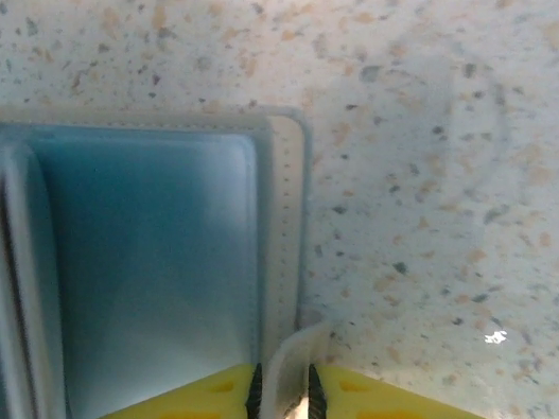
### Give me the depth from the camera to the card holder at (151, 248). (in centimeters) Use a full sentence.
Relative to the camera, the card holder at (151, 248) sits at a depth of 9.2 cm.

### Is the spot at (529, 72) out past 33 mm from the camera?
Yes

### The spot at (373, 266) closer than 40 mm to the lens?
No

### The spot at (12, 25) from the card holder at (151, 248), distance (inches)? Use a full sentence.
The distance separating the spot at (12, 25) and the card holder at (151, 248) is roughly 2.3 in.

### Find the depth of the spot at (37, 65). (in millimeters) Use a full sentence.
The depth of the spot at (37, 65) is 95 mm.

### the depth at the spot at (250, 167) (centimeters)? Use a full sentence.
In this image, the depth of the spot at (250, 167) is roughly 8.7 cm.

